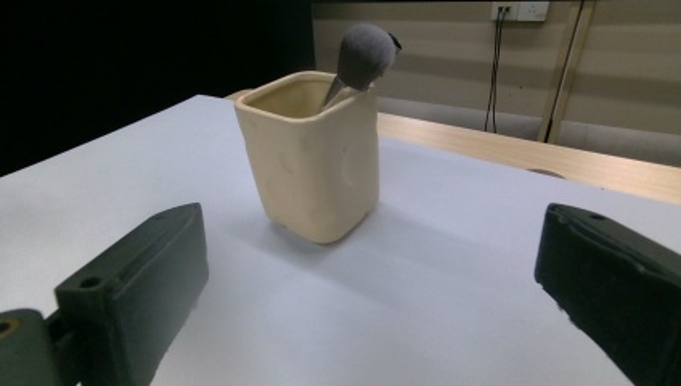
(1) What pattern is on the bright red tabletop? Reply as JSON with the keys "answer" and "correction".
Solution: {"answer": null, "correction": "The tabletop is not bright red; it is plain white."}
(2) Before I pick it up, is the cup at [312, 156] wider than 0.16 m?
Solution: No.
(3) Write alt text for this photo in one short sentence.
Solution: A cream container holding a grey brush stands on a white table between two dark gripper fingers.
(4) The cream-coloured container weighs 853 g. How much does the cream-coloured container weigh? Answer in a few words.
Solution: 853 g
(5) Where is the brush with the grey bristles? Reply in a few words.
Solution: in the cream-coloured container
